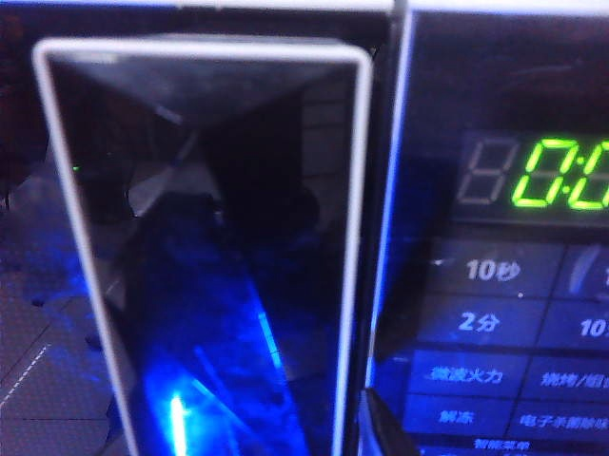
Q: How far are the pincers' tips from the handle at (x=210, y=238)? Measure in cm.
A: Approximately 5.4 centimetres.
